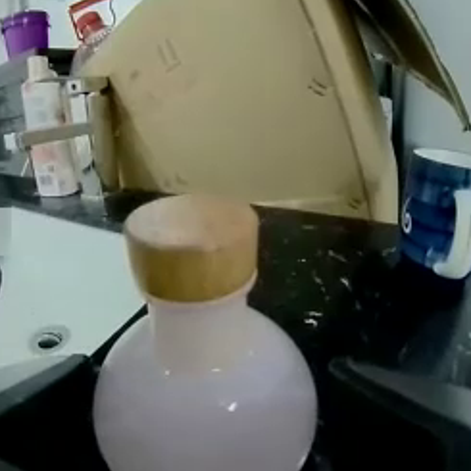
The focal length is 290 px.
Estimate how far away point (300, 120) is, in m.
0.272
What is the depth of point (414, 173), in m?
0.184
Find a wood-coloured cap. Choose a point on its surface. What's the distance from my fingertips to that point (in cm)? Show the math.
Where the fingertips would meet: at (189, 353), depth ~ 10.7 cm
Wood-coloured cap: at (189, 241), depth ~ 4.9 cm
Ahead = object depth - fingertip depth = 4.9 - 10.7 = -5.8 cm
Right of the fingertips ~ 0.4 cm
Down from the fingertips ~ -4.9 cm
Straight-line distance = sqrt(ahead**2 + right**2 + down**2) = sqrt((-5.8)**2 + 0.4**2 + (-4.9)**2) = 7.6 cm
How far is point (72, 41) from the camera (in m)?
2.309
